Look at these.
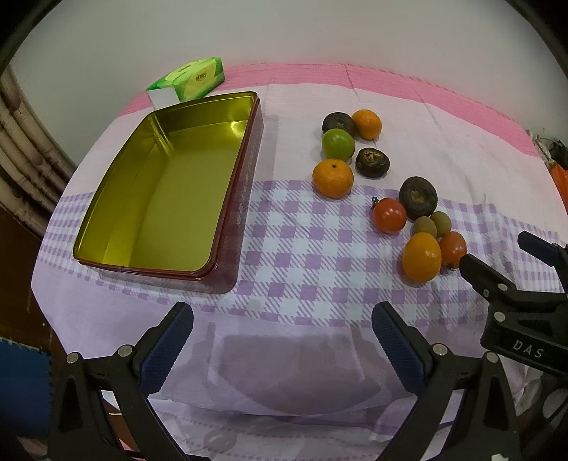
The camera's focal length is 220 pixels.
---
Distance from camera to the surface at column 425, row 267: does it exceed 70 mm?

Yes.

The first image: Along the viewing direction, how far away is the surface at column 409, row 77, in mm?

I'd estimate 349 mm.

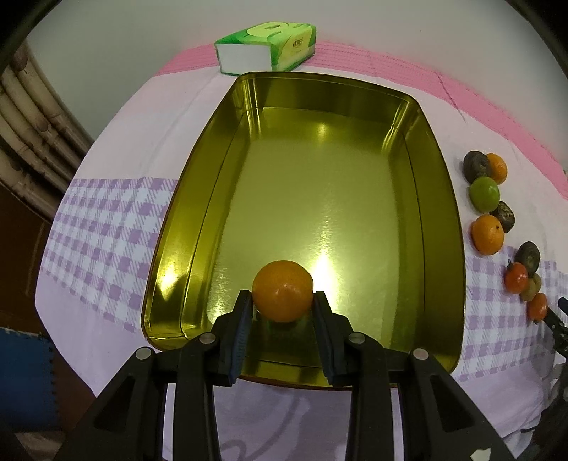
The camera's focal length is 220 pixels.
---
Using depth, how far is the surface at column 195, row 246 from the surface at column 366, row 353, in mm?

It's about 124 mm.

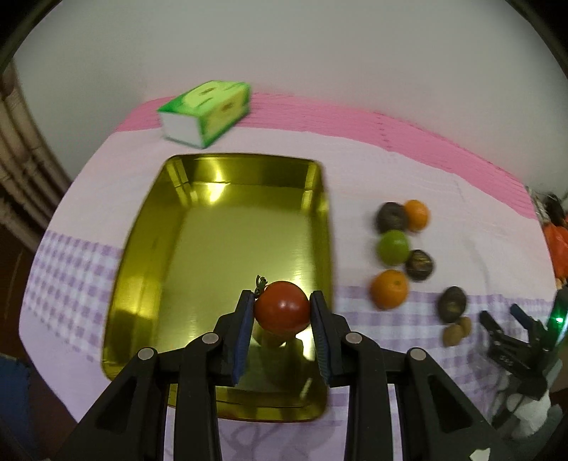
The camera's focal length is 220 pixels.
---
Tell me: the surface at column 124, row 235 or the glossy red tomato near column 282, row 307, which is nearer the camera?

I'd say the glossy red tomato near column 282, row 307.

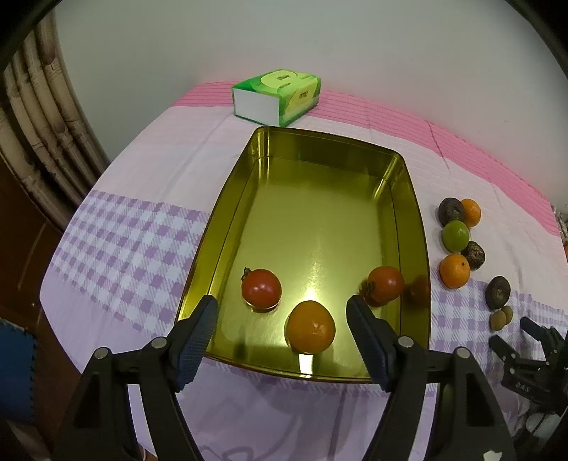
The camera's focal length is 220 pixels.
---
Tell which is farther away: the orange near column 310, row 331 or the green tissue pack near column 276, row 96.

The green tissue pack, I'd say.

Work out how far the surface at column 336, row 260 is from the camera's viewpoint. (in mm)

201 mm.

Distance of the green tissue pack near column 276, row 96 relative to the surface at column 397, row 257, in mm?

Just about 261 mm.

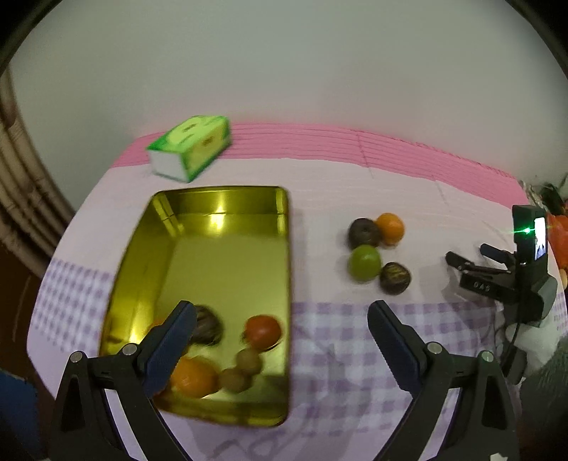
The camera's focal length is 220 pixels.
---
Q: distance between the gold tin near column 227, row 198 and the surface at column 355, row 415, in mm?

It's about 276 mm.

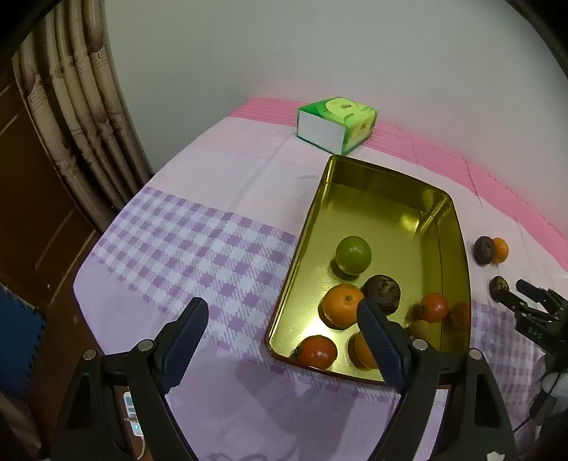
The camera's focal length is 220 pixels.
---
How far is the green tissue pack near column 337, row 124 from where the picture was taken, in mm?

Depth: 294 mm.

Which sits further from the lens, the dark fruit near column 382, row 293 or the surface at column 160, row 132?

Looks like the surface at column 160, row 132.

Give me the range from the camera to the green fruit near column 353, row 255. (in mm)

193 mm or so.

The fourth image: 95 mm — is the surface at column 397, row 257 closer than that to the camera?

No.

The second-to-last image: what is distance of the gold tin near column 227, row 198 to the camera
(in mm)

Maybe 258 mm.

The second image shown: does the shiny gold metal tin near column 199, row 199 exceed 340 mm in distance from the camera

No.

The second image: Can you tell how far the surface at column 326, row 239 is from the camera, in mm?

It's roughly 155 mm from the lens.

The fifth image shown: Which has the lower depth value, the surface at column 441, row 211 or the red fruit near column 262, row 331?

The red fruit near column 262, row 331 is nearer the lens.

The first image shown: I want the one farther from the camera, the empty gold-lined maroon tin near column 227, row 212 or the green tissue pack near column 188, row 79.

It would be the green tissue pack.

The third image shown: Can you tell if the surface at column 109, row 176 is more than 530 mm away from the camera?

No.

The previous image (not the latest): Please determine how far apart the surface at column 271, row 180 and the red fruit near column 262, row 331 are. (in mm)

Looks like 227 mm.

